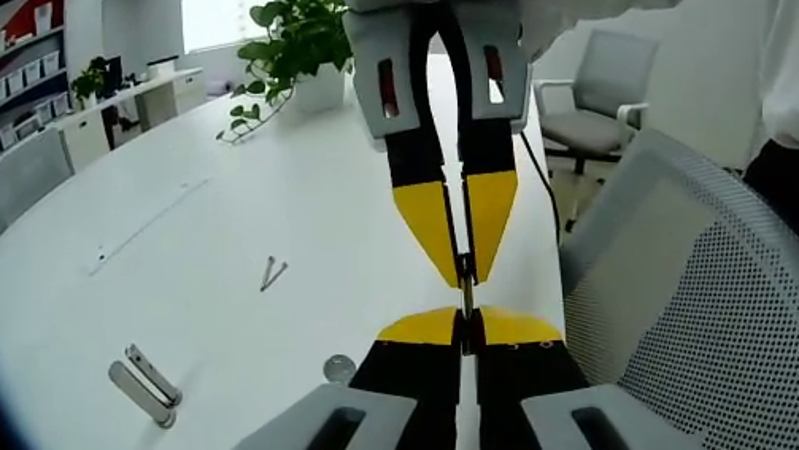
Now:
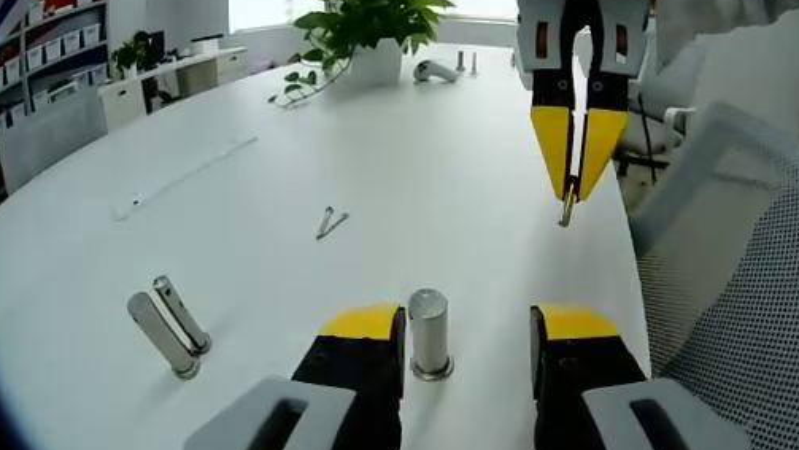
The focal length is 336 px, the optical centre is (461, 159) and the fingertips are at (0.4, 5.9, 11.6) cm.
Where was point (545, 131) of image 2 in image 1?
[417, 216]
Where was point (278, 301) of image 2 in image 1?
[234, 354]
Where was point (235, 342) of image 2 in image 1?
[203, 393]
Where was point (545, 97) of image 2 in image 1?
[407, 172]
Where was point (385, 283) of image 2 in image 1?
[323, 334]
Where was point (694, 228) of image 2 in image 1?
[623, 262]
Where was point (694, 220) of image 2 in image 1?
[625, 255]
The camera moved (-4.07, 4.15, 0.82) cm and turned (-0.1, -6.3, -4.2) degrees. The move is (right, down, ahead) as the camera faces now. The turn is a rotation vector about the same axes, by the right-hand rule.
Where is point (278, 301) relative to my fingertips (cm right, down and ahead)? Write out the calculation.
Match in image 1: (234, 354)
Lens distortion: too large to triangulate
Depth ~ 21.0 cm
Right of the camera ~ -13.9 cm
Down from the camera ~ 10.7 cm
From the fingertips = (right, down, depth) - fingertips = (-13.9, 10.7, 21.0) - (0.4, 5.9, 11.6) = (-14.3, 4.8, 9.4) cm
Would the fingertips close on that exact spot? no
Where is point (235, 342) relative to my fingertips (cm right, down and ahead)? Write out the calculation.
Match in image 1: (203, 393)
Lens distortion: too large to triangulate
Depth ~ 16.7 cm
Right of the camera ~ -15.7 cm
Down from the camera ~ 12.7 cm
From the fingertips = (right, down, depth) - fingertips = (-15.7, 12.7, 16.7) - (0.4, 5.9, 11.6) = (-16.1, 6.8, 5.1) cm
Would the fingertips close on that exact spot? no
